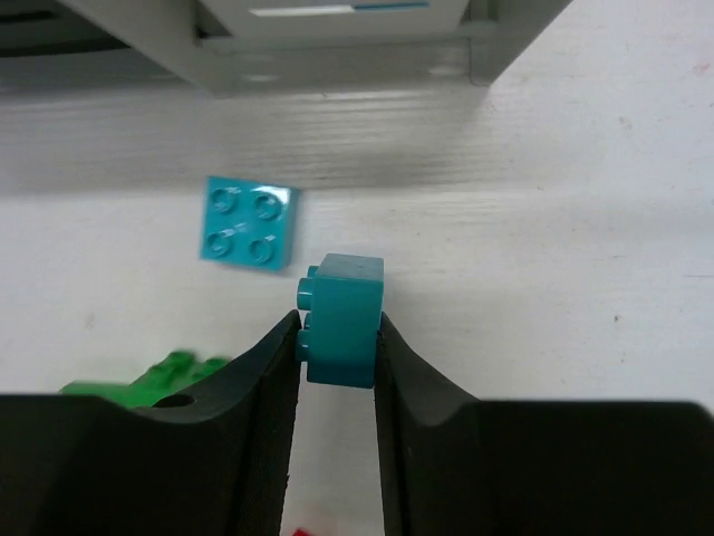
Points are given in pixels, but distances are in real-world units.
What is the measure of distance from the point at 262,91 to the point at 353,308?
3.87 inches

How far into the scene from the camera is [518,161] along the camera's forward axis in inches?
6.71

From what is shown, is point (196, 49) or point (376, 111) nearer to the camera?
point (196, 49)

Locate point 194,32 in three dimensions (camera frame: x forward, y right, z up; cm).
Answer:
(14.0, -5.3, 7.8)

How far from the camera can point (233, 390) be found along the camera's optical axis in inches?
3.26

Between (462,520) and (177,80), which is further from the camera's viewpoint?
(177,80)

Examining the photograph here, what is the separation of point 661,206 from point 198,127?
0.187 m

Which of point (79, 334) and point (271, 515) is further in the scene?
point (79, 334)

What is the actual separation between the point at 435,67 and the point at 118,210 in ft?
0.464

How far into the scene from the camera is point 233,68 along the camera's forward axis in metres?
0.170

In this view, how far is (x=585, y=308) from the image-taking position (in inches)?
7.00

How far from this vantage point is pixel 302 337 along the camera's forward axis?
0.429ft

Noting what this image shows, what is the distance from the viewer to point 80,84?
175mm

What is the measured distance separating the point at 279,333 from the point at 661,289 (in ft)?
0.506

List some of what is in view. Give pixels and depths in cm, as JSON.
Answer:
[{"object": "teal brick", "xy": [346, 293], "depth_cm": 13.2}, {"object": "white bin", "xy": [335, 45], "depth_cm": 16.5}]

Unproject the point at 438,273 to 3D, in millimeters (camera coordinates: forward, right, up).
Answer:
(179, 33, 1)

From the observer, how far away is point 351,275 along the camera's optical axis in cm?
13.7

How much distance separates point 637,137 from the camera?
0.167 m
